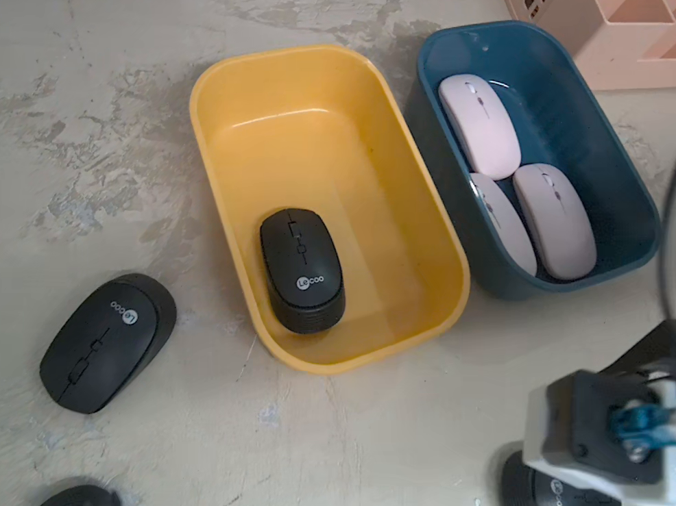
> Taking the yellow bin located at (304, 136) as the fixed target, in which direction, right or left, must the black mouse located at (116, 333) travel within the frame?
Right.
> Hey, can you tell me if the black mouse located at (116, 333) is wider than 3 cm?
Yes.
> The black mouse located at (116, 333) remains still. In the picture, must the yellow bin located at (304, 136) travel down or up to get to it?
Down.
